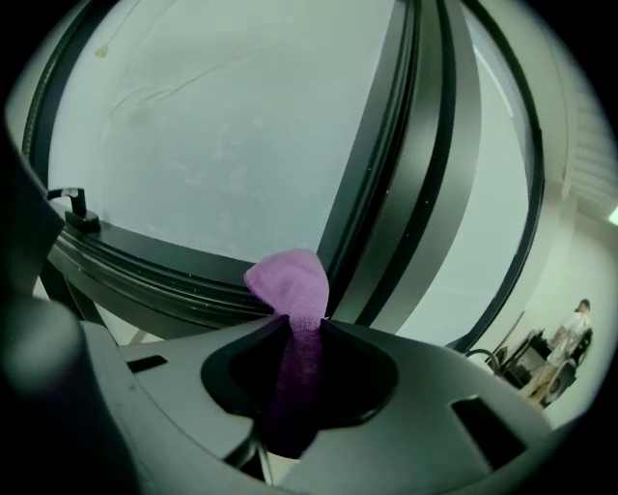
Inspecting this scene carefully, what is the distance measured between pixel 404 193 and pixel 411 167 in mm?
20

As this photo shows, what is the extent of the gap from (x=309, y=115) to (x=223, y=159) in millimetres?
106

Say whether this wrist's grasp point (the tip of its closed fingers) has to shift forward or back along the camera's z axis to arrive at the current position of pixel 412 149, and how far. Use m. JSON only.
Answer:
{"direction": "back", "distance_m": 0.028}

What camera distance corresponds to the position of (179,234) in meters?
0.154

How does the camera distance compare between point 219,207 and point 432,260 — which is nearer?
point 432,260

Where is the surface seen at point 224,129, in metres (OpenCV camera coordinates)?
(-0.093, -0.128, 0.120)

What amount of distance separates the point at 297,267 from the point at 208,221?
131 mm

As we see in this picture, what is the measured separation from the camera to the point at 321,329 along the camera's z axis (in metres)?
0.093

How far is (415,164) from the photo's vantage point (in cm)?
8.2

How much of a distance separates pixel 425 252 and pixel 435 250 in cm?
1.5

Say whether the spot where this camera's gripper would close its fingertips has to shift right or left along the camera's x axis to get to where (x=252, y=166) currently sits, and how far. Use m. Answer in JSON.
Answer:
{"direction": "left", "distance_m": 0.056}

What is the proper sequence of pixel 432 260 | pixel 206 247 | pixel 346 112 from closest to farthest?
pixel 432 260
pixel 346 112
pixel 206 247

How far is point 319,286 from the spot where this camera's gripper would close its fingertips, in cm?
2.6

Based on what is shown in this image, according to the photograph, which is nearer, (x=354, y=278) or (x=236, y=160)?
(x=354, y=278)

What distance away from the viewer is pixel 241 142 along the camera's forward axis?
130mm

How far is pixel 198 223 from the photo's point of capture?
156 mm

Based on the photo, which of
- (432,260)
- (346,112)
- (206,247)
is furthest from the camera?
(206,247)

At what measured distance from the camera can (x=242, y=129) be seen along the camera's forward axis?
0.124 meters

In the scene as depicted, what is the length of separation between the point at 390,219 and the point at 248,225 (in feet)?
0.494

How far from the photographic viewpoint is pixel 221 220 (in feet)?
0.526

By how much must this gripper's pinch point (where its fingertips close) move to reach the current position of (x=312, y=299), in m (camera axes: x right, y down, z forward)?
(0.009, -0.014, -0.003)

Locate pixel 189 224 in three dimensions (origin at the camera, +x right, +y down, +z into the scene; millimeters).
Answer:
(-152, -27, 154)

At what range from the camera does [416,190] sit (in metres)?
0.089

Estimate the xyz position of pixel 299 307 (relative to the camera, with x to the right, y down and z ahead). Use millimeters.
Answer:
(-7, 44, 99)

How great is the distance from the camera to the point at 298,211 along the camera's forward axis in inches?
6.69

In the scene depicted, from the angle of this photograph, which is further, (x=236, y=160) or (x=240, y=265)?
(x=240, y=265)

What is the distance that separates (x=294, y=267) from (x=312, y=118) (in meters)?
0.159
